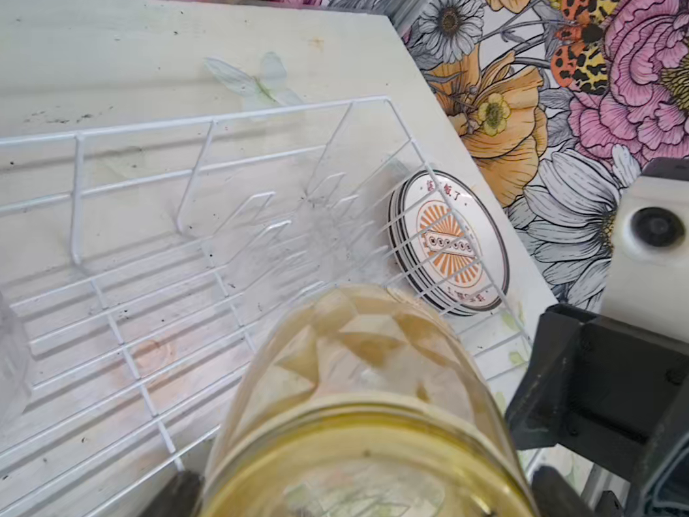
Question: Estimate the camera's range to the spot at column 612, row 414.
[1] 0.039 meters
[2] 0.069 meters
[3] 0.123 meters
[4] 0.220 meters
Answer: [4]

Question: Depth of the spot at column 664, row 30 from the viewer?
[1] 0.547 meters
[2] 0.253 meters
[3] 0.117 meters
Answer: [1]

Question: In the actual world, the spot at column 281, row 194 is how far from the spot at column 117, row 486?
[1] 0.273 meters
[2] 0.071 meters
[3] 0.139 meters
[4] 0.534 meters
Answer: [1]

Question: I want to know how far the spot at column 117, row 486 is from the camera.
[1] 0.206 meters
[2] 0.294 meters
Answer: [2]

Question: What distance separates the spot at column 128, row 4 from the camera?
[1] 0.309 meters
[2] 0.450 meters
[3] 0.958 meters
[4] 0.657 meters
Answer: [2]

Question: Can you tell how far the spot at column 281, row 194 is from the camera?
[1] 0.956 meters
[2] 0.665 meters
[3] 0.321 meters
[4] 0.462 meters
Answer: [4]

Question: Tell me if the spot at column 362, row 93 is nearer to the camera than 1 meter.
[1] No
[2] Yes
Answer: [2]

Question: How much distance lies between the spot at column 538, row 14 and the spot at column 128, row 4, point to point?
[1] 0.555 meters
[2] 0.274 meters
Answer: [1]

